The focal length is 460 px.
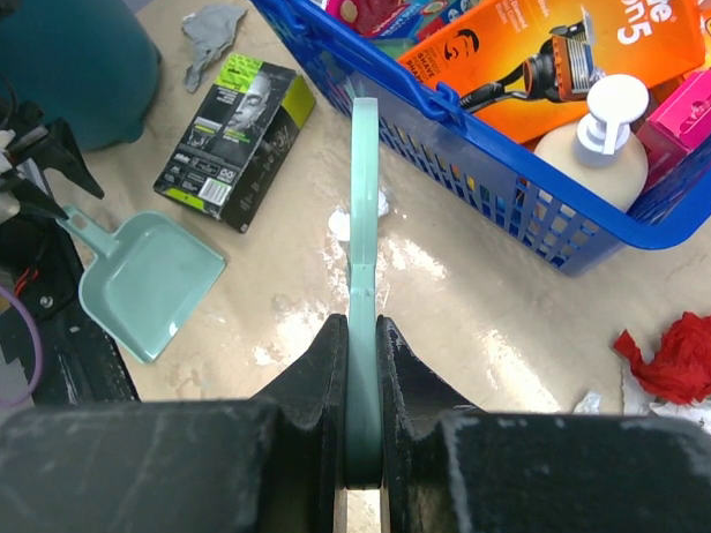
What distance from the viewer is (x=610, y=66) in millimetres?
289

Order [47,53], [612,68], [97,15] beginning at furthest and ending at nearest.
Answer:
1. [97,15]
2. [47,53]
3. [612,68]

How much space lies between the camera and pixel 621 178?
0.29 meters

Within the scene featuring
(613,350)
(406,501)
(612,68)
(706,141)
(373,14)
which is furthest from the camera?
(373,14)

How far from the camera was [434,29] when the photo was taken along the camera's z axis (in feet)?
1.18

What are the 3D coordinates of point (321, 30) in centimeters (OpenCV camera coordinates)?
(-2.2, -15.0, 28.8)

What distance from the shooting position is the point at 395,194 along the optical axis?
18.76 inches

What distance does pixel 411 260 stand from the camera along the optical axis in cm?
45.1

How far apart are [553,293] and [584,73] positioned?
0.19 meters

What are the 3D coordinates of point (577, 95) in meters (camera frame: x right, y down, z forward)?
(0.152, -0.118, 0.306)

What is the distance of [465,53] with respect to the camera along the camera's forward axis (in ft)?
1.04

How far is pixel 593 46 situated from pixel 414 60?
0.392 feet

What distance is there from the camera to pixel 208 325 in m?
0.49

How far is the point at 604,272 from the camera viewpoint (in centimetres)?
39.8

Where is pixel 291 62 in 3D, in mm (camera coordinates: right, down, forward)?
(-79, -252, 564)

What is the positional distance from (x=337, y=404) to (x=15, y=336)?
62.4 centimetres

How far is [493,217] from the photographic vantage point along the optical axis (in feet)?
1.35

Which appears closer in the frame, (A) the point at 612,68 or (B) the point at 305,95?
(A) the point at 612,68

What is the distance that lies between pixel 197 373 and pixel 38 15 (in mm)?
379

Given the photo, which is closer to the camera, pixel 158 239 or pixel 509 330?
pixel 509 330

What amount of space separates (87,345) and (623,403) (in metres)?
0.55

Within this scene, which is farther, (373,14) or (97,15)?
(97,15)

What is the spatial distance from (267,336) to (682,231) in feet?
1.21
